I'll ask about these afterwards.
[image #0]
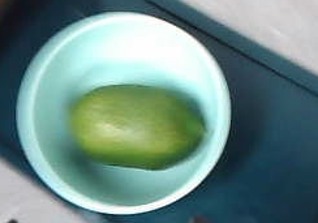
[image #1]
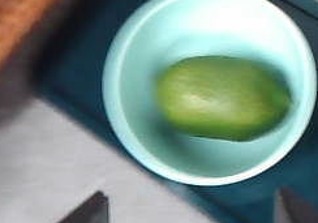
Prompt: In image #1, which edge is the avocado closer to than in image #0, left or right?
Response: right

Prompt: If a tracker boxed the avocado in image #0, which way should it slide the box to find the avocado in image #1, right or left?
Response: right

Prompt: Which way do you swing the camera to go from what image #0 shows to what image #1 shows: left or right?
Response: left

